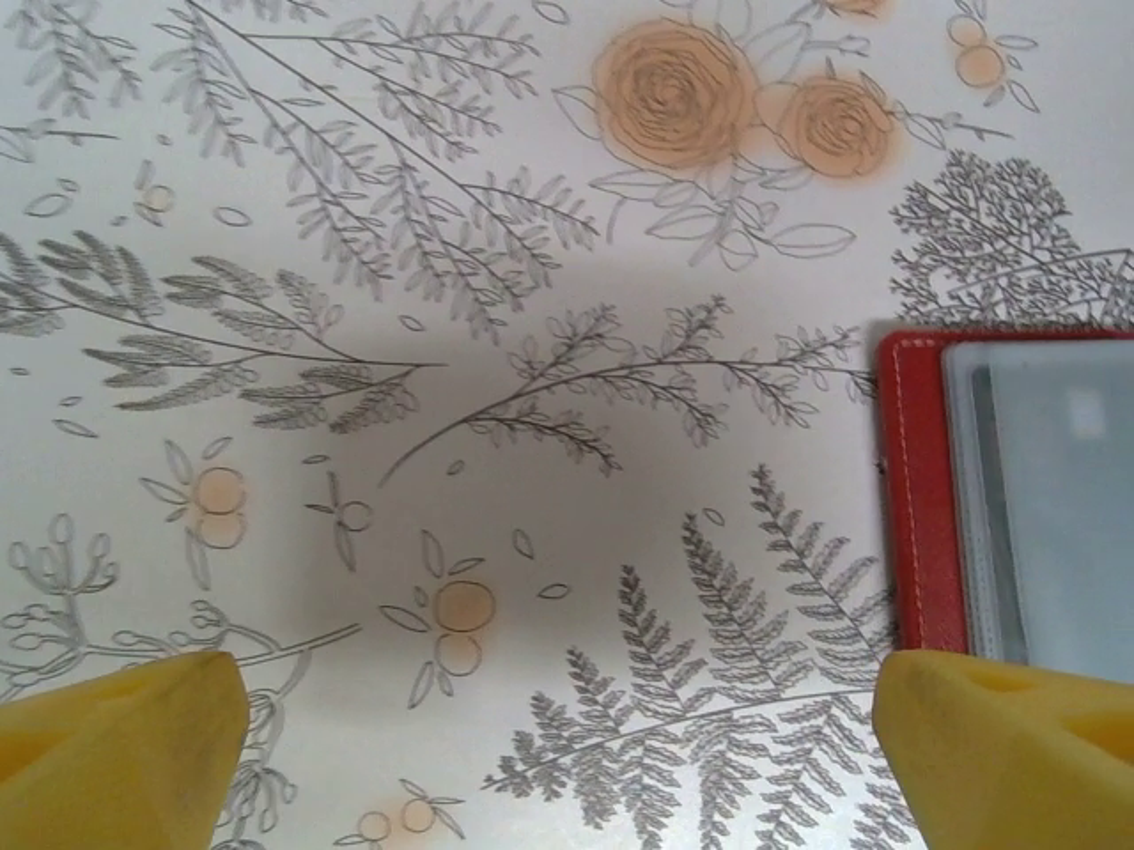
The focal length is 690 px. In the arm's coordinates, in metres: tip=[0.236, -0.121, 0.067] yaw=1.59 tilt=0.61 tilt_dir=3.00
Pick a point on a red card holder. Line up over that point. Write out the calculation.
Red card holder: pixel (911, 381)
Spot straight below the gripper: (555, 624)
Error right in the picture ≈ 0.081 m
Error up in the picture ≈ 0.052 m
Picture right, in the arm's axes = (cos(yaw), sin(yaw)) = (cos(1.59), sin(1.59)) = (-0.019, 1.000)
Picture up, in the arm's axes = (-sin(yaw), cos(yaw)) = (-1.000, -0.019)
Move = error right * picture right + error up * picture up = 0.081 * (-0.019, 1.000) + 0.052 * (-1.000, -0.019) = (-0.054, 0.080) m
Goal = tip + move = (0.236, -0.121) + (-0.054, 0.080) = (0.182, -0.041) m
Length of the move = sqrt((-0.054)^2 + 0.080^2) = 0.097 m
Already lined up (within 0.02 m)? 0.097 >= 0.02, so no
